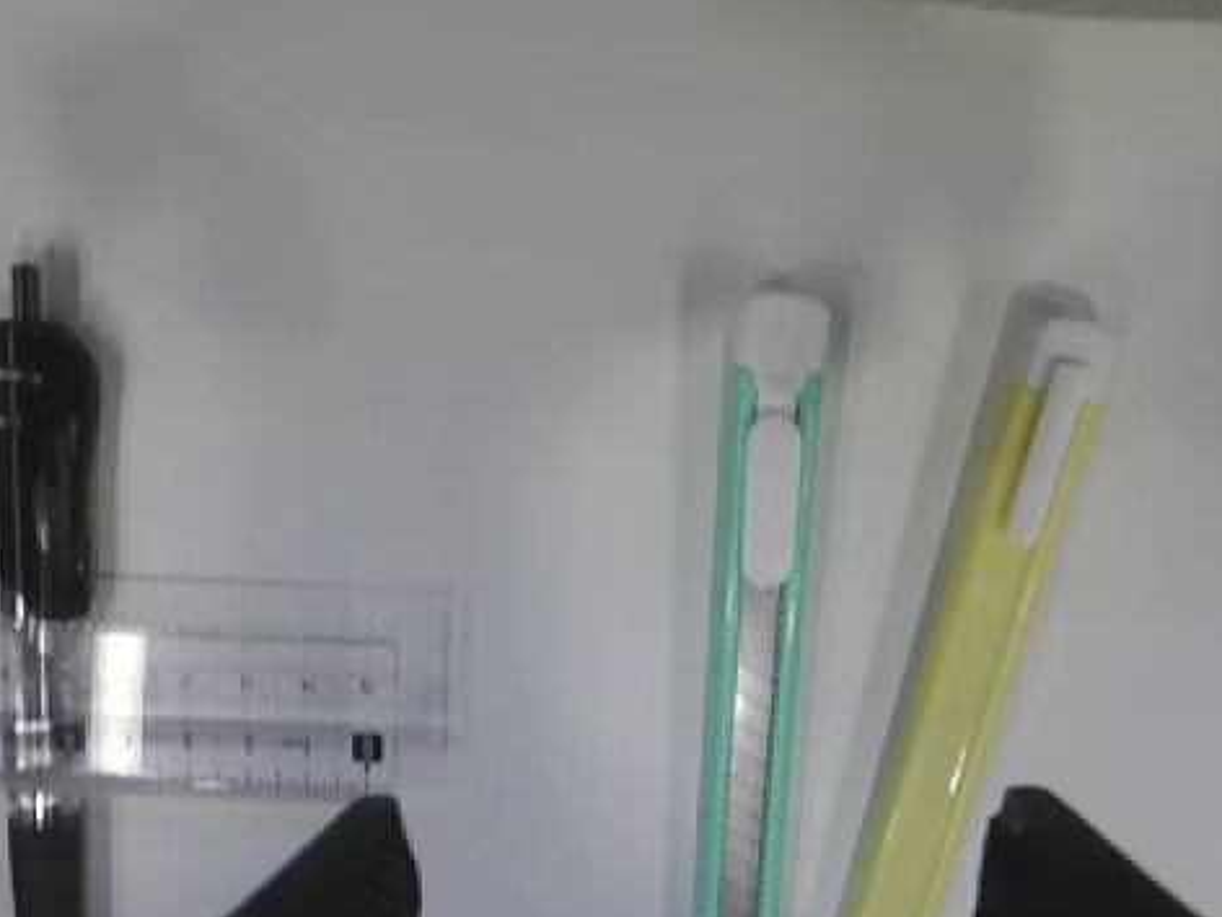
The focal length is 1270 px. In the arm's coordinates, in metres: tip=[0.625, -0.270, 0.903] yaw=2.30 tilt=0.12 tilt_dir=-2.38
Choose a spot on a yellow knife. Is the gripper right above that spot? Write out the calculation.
Yellow knife: pixel (969, 651)
Spot straight below the gripper: (679, 528)
Offset right in the picture ≈ 0.051 m
Offset up in the picture ≈ -0.020 m
Picture right, in the arm's axes = (cos(yaw), sin(yaw)) = (cos(2.30), sin(2.30)) = (-0.666, 0.746)
Picture up, in the arm's axes = (-sin(yaw), cos(yaw)) = (-0.746, -0.666)
Move = offset right × picture right + offset up × picture up = 0.051 × (-0.666, 0.746) + (-0.020) × (-0.746, -0.666) = (-0.019, 0.051) m
Goal = tip + move = (0.625, -0.270) + (-0.019, 0.051) = (0.606, -0.219) m
Length of the move = √((-0.019)² + 0.051²) = 0.054 m
Lined up (within 0.02 m)? 0.054 ≥ 0.02, so no
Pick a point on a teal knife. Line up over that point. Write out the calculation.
Teal knife: pixel (754, 651)
Spot straight below the gripper: (679, 528)
Offset right in the picture ≈ 0.013 m
Offset up in the picture ≈ -0.021 m
Picture right, in the arm's axes = (cos(yaw), sin(yaw)) = (cos(2.30), sin(2.30)) = (-0.666, 0.746)
Picture up, in the arm's axes = (-sin(yaw), cos(yaw)) = (-0.746, -0.666)
Move = offset right × picture right + offset up × picture up = 0.013 × (-0.666, 0.746) + (-0.021) × (-0.746, -0.666) = (0.007, 0.024) m
Goal = tip + move = (0.625, -0.270) + (0.007, 0.024) = (0.632, -0.246) m
Length of the move = √(0.007² + 0.024²) = 0.025 m
Lined up before moving (within 0.02 m)? 0.025 ≥ 0.02, so no
